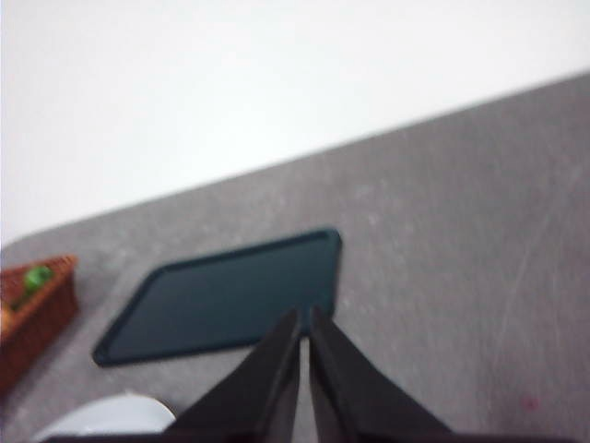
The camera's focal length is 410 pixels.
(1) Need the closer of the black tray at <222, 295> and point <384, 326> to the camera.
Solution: point <384, 326>
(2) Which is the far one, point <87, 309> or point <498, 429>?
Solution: point <87, 309>
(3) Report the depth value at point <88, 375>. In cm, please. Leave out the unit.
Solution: 42.6
